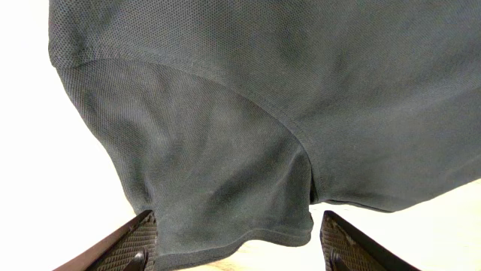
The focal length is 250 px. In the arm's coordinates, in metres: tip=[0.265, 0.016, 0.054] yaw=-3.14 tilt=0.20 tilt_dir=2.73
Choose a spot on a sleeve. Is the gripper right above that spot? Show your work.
Sleeve: pixel (225, 150)
Going straight down, the gripper lands at: (219, 135)
Offset right in the picture: about 0.004 m
Offset up in the picture: about -0.013 m
Picture right, in the arm's axes = (cos(yaw), sin(yaw)) = (cos(-3.14), sin(-3.14)) = (-1.000, -0.002)
Picture up, in the arm's axes = (-sin(yaw), cos(yaw)) = (0.002, -1.000)
Move = offset right * picture right + offset up * picture up = 0.004 * (-1.000, -0.002) + (-0.013) * (0.002, -1.000) = (-0.004, 0.013) m
Target = tip + move = (0.265, 0.016) + (-0.004, 0.013) = (0.261, 0.029) m
Distance to move = sqrt((-0.004)^2 + 0.013^2) = 0.014 m
Lined up (within 0.02 m)? 0.014 < 0.02, so yes
